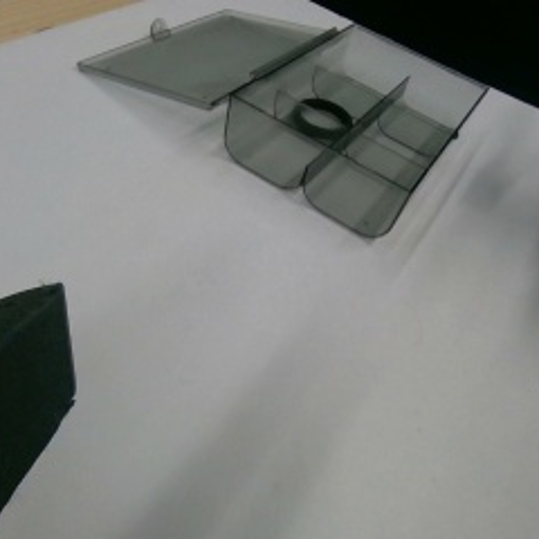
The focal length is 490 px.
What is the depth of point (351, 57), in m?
0.418
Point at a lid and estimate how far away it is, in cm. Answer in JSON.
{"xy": [196, 61], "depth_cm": 39.4}
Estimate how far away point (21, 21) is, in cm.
42.1
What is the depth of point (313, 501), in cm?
19.5
